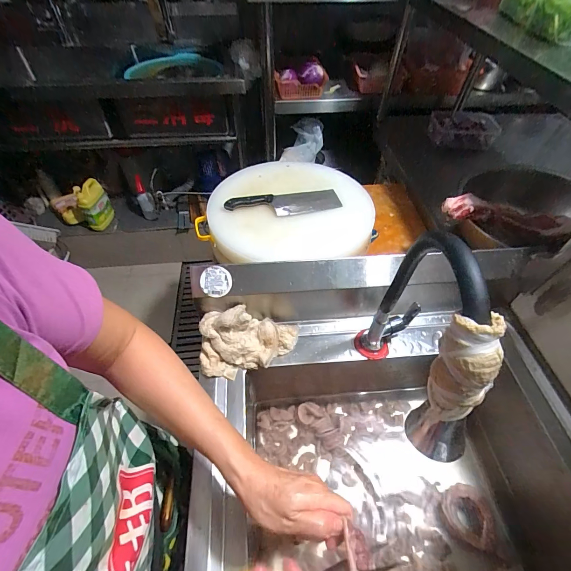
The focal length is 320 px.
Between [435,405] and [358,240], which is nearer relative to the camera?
[435,405]

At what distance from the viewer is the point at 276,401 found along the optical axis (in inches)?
24.93

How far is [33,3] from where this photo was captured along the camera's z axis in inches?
31.12

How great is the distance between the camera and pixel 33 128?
3.389ft

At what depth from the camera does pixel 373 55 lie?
912 millimetres

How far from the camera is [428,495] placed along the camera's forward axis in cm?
55.4

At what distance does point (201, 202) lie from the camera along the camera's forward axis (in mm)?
1460

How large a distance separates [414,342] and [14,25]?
1233 mm

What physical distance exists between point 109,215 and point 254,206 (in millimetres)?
974

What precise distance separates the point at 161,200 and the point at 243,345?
1118 millimetres

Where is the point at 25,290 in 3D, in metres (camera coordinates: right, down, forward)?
(-0.173, 0.004, 0.214)

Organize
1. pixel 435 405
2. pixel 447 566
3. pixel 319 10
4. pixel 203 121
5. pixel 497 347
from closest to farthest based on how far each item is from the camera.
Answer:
pixel 497 347 → pixel 435 405 → pixel 447 566 → pixel 319 10 → pixel 203 121

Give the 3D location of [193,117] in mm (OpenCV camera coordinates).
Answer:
(-303, -556, 1061)

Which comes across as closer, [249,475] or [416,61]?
[249,475]

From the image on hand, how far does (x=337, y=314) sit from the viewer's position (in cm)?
57.2

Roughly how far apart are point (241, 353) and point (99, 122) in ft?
3.086

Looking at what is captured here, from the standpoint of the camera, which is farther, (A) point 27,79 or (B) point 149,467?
(A) point 27,79

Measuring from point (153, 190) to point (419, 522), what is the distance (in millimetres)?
1399

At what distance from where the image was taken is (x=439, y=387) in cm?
26.5

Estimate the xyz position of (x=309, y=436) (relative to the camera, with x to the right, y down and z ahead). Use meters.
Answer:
(0.047, 0.293, 0.621)

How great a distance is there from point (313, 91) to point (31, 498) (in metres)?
1.077

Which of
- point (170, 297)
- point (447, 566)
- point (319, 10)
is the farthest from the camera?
point (170, 297)

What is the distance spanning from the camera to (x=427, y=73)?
37.50 inches
